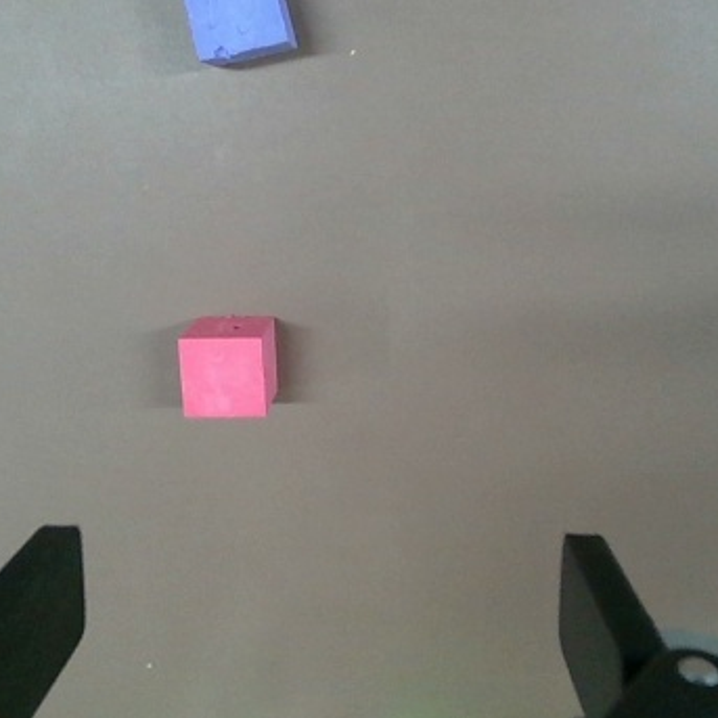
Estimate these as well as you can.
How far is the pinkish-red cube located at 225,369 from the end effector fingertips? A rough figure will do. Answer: Distance from the fingertips to the pinkish-red cube located at 225,369: 0.42 m.
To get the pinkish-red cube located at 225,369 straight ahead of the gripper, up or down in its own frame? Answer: The gripper should go down.
